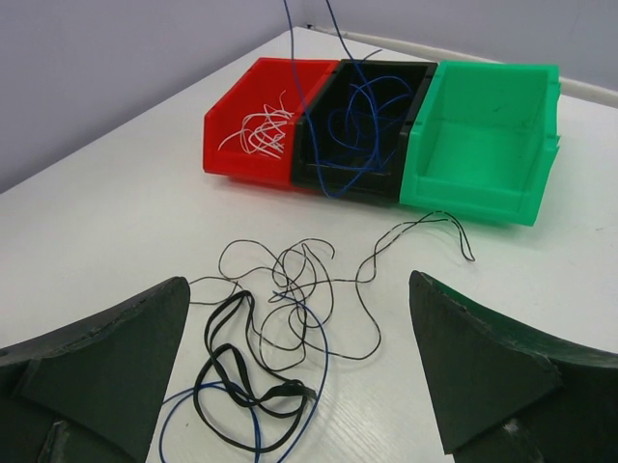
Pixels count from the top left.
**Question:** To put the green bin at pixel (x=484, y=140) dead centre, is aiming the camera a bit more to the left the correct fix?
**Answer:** no

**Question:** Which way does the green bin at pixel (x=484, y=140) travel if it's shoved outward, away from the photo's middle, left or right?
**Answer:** right

